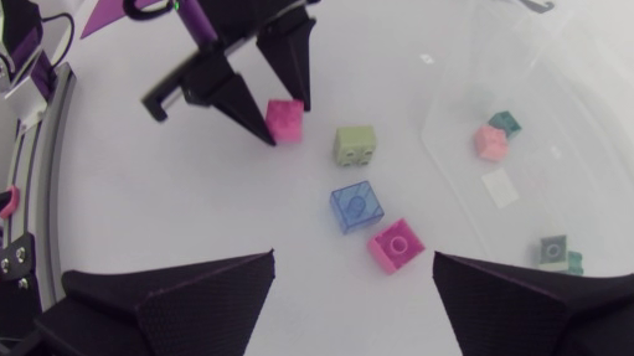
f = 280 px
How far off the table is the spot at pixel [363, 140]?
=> approximately 3.1 cm
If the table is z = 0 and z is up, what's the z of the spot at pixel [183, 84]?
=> approximately 9.6 cm
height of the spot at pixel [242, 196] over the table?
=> approximately 0.0 cm
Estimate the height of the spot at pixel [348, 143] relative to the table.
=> approximately 3.1 cm
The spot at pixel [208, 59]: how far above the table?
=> approximately 10.5 cm
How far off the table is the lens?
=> approximately 21.5 cm
